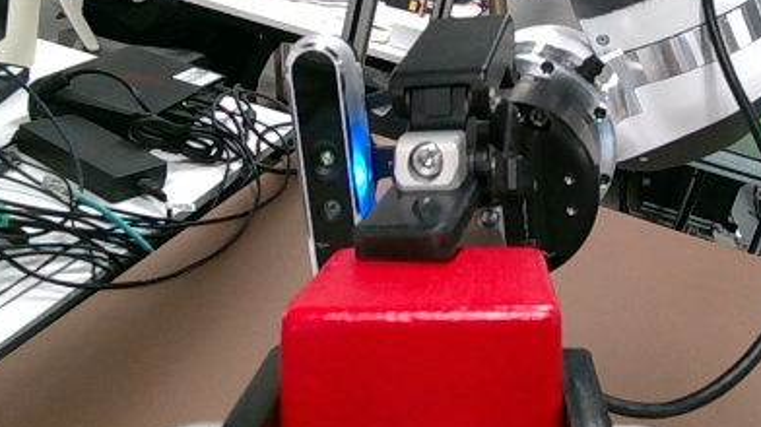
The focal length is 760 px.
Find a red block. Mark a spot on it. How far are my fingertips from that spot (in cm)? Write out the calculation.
Where the fingertips would meet: at (428, 388), depth ≈ 16.4 cm
Red block: at (422, 406), depth ≈ 12.8 cm
Forward = object depth - fingertip depth = 12.8 - 16.4 = -3.6 cm
Right of the fingertips ≈ 0.1 cm
Down from the fingertips ≈ -1.0 cm
Straight-line distance = √(forward² + right² + down²) = √((-3.6)² + 0.1² + (-1.0)²) = 3.7 cm
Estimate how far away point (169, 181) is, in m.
0.931
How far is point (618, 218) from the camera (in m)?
1.264
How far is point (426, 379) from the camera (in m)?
0.128
